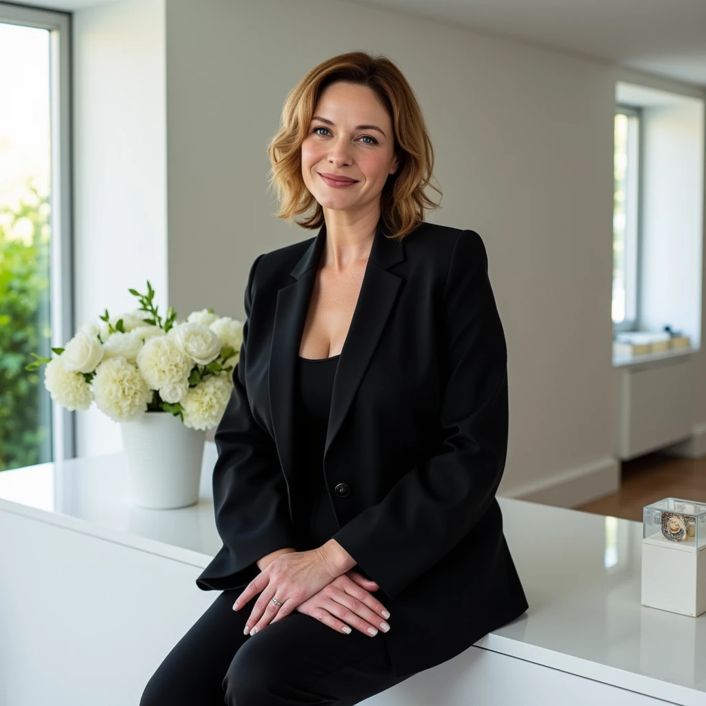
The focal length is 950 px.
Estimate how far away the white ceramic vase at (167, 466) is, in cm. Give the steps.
Opposite edges: (162, 412), (162, 509)
Physical size ~ 22.9 cm
Apparent size = 509 - 412 = 97 px
Depth = focal length * physical size / apparent size = 950 * 22.9 / 97 = 224.3 cm
